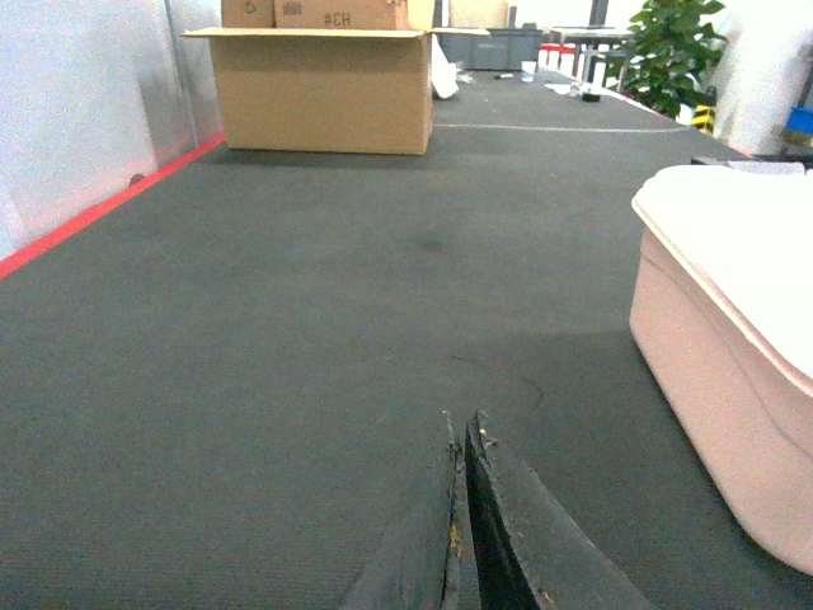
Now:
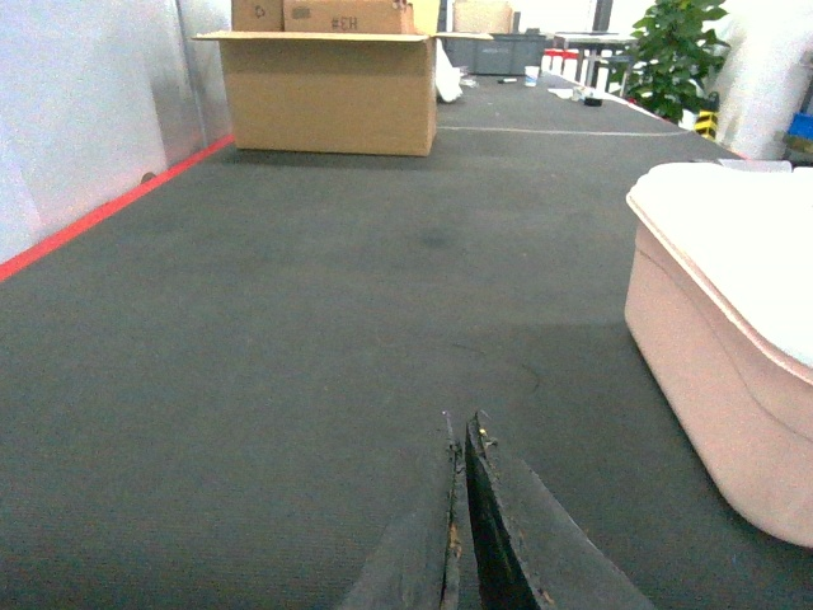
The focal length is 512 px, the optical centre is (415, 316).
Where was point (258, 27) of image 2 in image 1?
[249, 23]
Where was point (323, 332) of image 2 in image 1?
[315, 343]
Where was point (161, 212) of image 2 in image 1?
[150, 216]
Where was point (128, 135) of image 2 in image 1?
[116, 136]
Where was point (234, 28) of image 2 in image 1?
[224, 25]
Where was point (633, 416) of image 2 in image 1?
[640, 432]
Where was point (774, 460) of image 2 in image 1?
[795, 490]
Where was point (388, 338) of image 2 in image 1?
[383, 350]
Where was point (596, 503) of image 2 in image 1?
[603, 530]
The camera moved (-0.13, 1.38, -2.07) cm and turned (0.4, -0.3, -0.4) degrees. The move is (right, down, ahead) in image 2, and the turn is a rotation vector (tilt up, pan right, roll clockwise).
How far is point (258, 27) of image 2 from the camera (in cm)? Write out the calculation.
In image 1: (249, 23)
Lens distortion: small
Corrected for the turn = (249, 23) rotated by (-0.4, 0.3, 0.4) degrees = (255, 27)
Parallax in x = 255 - 258 = -3 px, too small to triangulate
Depth by eye ~ 111.4 cm
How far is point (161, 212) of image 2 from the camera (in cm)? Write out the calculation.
In image 1: (150, 216)
Lens distortion: small
Corrected for the turn = (150, 216) rotated by (-0.4, 0.3, 0.4) degrees = (154, 218)
Parallax in x = 154 - 161 = -7 px, too small to triangulate
Depth by eye ~ 83.5 cm
